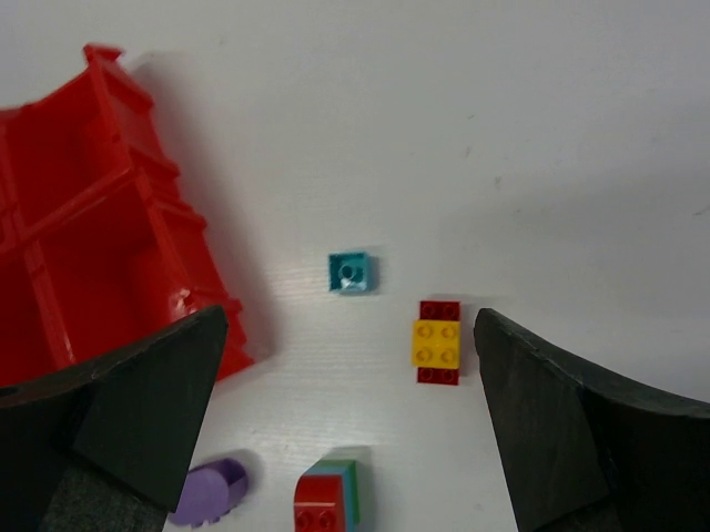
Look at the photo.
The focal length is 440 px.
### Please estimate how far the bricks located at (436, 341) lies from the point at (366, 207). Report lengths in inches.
Taking depth into account, the bricks located at (436, 341) and the point at (366, 207) are 5.2 in apart.

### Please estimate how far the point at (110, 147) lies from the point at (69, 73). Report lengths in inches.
Taking depth into account, the point at (110, 147) and the point at (69, 73) are 4.7 in apart.

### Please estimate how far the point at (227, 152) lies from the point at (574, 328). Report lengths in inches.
Taking depth into account, the point at (227, 152) and the point at (574, 328) are 13.5 in apart.

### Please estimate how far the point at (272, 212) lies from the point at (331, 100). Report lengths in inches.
Taking depth into account, the point at (272, 212) and the point at (331, 100) are 4.6 in apart.

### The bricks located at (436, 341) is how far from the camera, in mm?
The camera is separated from the bricks located at (436, 341) by 315 mm.

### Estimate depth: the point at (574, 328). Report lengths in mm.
In this image, the depth of the point at (574, 328) is roughly 327 mm.

